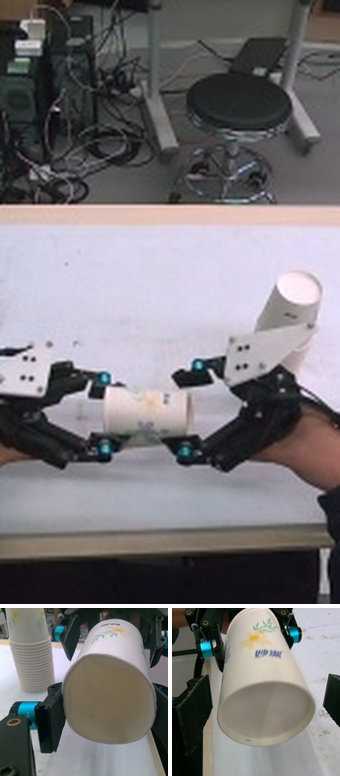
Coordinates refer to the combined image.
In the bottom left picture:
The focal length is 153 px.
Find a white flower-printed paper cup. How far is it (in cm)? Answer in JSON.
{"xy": [109, 692], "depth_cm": 8.4}
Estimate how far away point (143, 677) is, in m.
0.077
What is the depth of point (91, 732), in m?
0.096
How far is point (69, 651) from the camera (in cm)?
15.0
